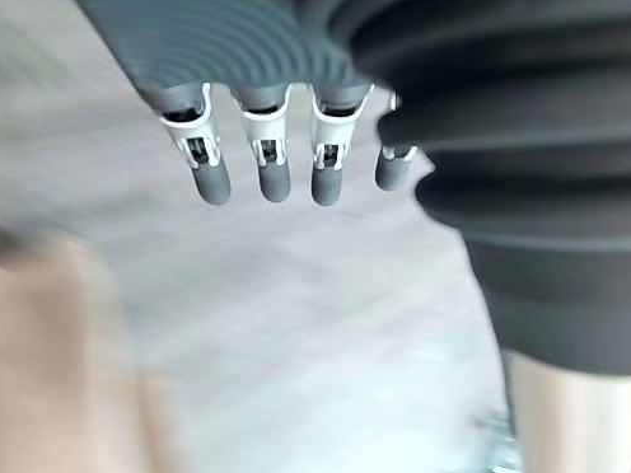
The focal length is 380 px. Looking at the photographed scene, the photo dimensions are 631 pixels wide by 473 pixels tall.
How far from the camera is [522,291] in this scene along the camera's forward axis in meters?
0.092

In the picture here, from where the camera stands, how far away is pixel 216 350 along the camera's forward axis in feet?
2.504

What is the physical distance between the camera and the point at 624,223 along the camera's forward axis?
0.195 ft

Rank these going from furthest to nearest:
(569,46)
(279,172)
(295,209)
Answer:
(295,209) > (279,172) > (569,46)

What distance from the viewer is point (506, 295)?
0.097 meters

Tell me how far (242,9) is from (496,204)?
57 mm

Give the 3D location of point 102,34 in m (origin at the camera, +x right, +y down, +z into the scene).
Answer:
(-0.043, -0.040, 0.075)

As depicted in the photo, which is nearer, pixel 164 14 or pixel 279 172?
pixel 164 14

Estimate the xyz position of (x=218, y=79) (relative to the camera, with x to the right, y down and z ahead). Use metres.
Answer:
(-0.022, -0.036, 0.086)

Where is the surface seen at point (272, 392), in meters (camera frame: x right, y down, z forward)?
(-0.100, 0.360, 0.888)

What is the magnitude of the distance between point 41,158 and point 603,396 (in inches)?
24.58

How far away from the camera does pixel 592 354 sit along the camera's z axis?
0.091 m

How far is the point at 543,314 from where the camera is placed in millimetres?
93

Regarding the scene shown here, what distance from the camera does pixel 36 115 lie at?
493 mm

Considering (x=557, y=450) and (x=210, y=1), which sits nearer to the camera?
(x=210, y=1)

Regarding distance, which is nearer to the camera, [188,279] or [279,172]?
[279,172]

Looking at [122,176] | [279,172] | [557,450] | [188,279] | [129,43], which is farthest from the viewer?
[188,279]

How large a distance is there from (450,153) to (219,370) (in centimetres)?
79.0

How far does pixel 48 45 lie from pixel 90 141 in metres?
0.130

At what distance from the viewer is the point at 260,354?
840 millimetres

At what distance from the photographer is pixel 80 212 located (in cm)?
55.2

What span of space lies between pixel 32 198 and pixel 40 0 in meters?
0.258

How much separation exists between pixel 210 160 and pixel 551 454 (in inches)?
5.70
